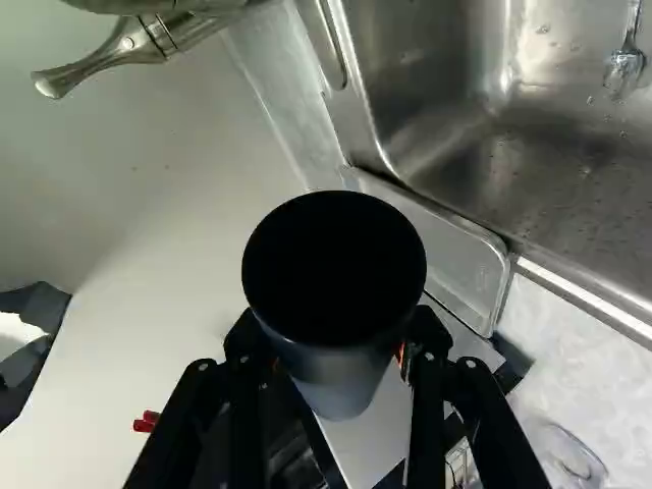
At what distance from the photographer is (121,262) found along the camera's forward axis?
40.5 centimetres

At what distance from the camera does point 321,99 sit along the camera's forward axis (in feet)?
1.30

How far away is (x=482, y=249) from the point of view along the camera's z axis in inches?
10.81

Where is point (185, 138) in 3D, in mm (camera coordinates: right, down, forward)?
(-224, -174, 364)

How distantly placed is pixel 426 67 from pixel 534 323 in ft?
1.16

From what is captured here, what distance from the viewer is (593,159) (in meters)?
0.26

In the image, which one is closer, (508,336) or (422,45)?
(422,45)

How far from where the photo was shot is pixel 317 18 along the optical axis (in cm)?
27.2

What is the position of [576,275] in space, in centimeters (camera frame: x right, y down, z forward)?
(21.5, 2.0, 21.2)

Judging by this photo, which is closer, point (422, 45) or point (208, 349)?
point (422, 45)

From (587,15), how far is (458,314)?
405 millimetres

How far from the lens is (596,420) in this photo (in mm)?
306

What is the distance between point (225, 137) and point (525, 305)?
0.49 m

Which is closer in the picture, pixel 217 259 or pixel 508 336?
pixel 508 336

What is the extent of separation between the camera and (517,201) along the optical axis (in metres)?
0.27

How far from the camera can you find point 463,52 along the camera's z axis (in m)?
0.32

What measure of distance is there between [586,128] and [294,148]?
0.40 metres
